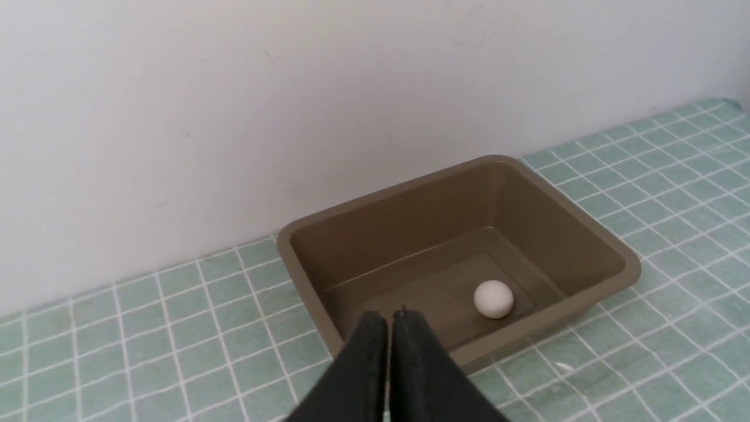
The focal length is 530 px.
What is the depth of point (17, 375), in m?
0.52
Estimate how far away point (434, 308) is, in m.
0.57
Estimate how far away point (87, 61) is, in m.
0.45
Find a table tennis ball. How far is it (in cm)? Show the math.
Location: (493, 295)
Edges: (479, 285), (507, 313)
Size in the image = √((507 − 479)² + (313 − 285)²) = 40 px
Real size ≈ 4.0 cm
Depth = focal length × real size ÷ size in the image = 530 × 4.0 ÷ 40 = 53.0 cm
